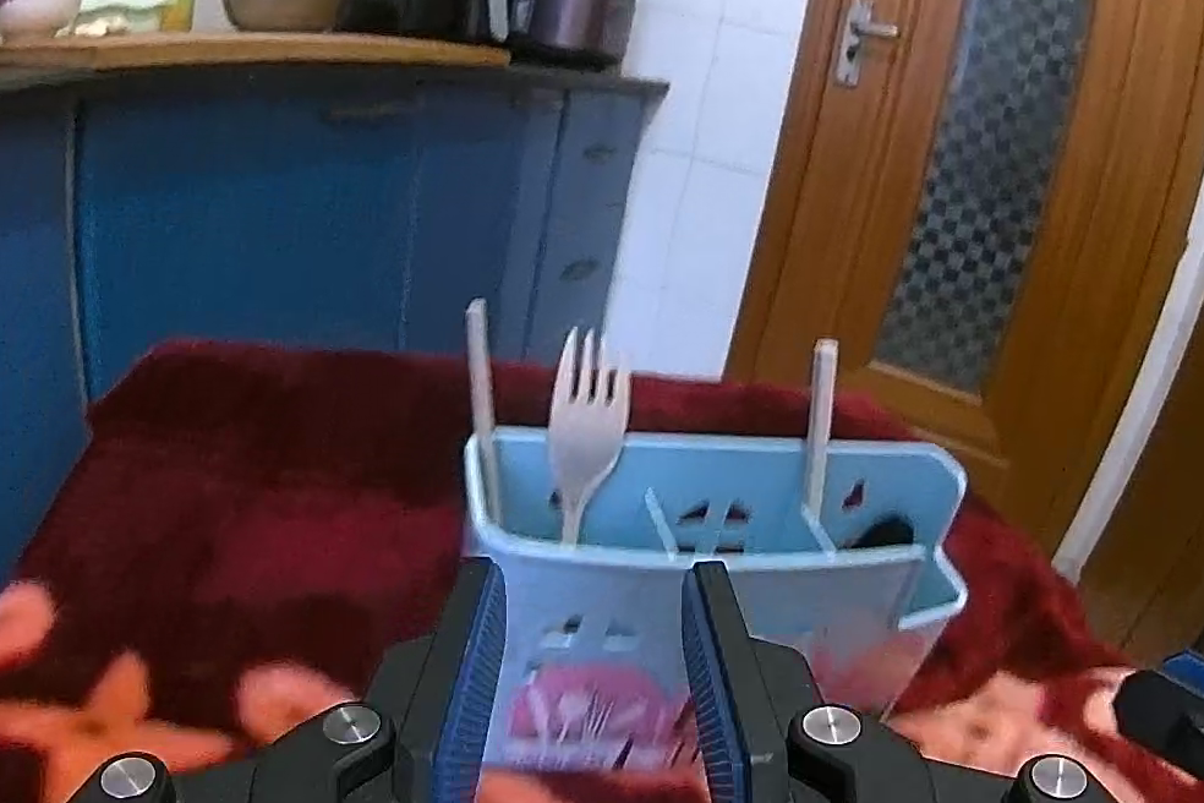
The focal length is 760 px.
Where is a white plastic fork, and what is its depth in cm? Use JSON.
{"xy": [592, 389], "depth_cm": 25.4}
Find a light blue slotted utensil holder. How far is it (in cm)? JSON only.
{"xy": [592, 666], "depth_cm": 22.4}
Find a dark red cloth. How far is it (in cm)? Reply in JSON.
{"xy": [252, 528], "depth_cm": 32.9}
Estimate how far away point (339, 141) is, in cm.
74.3
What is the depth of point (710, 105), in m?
1.48
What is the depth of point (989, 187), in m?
1.32
